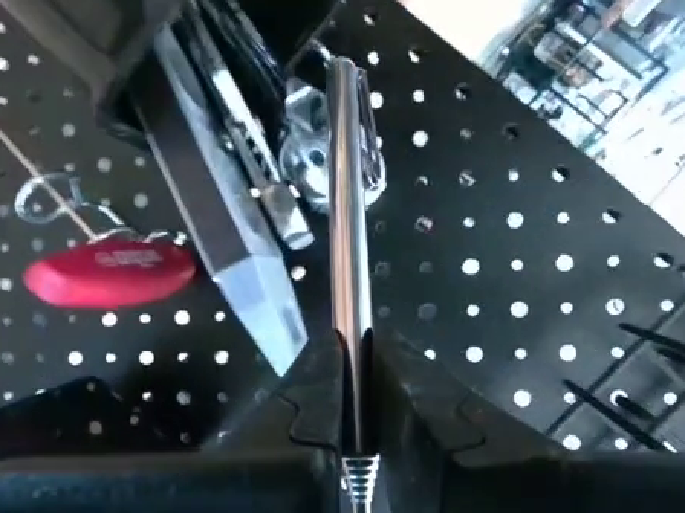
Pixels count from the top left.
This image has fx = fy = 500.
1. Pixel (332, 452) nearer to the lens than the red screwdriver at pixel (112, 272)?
yes
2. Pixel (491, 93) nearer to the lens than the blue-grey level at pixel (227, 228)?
no
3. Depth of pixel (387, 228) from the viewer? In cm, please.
21.0 cm
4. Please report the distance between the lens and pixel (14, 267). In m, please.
0.222 m
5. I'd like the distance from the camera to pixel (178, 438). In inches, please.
8.4 in
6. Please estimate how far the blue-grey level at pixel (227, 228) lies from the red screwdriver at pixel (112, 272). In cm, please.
4.4 cm
